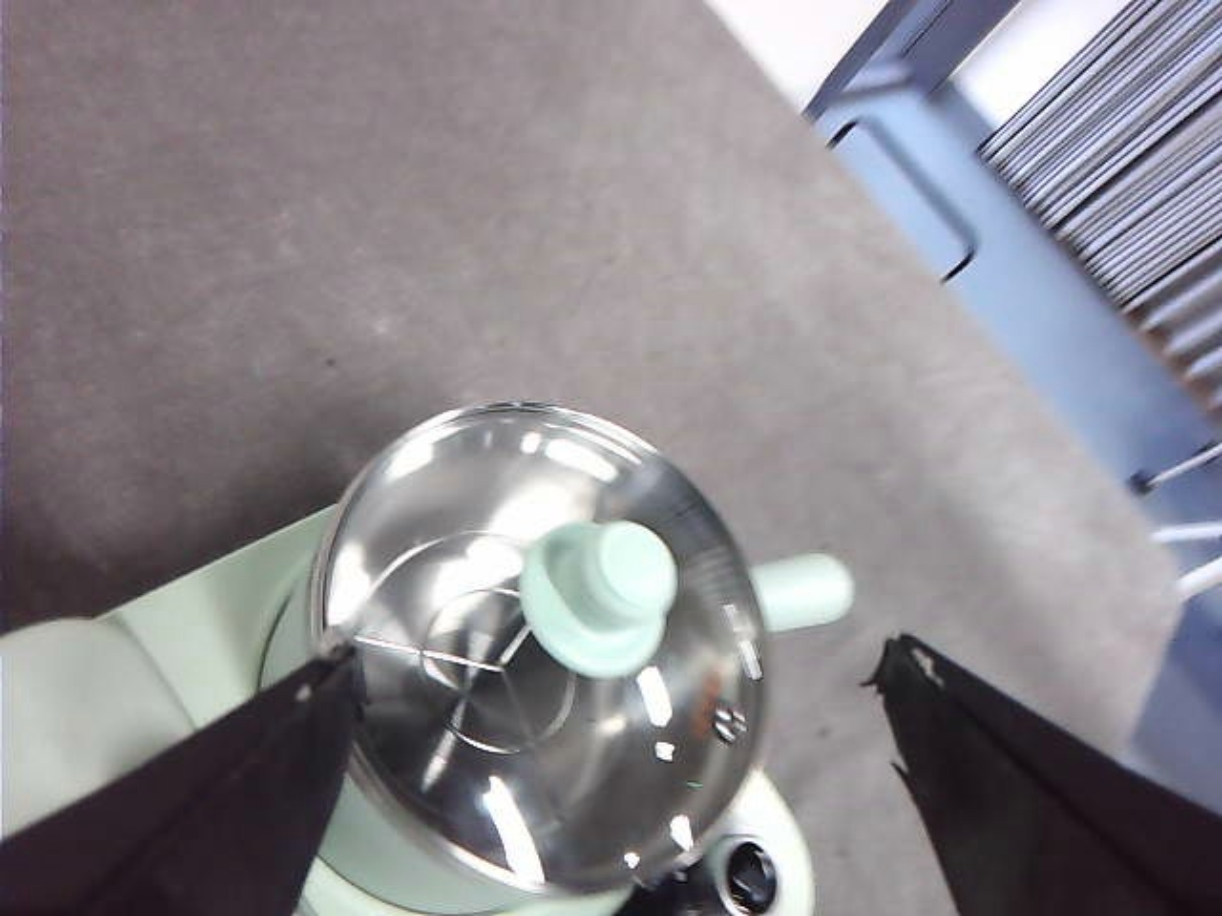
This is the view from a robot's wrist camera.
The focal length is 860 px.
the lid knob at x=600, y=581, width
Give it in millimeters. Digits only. 44
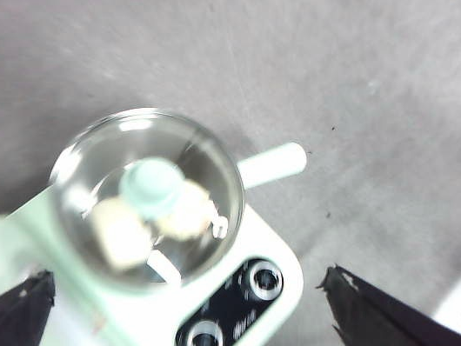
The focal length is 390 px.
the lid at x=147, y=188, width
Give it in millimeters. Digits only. 146
